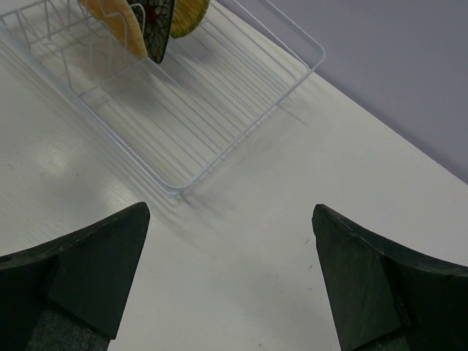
Distance, please: fingertips to the rack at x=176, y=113. Reply in plain English.
Distance is 327 millimeters.

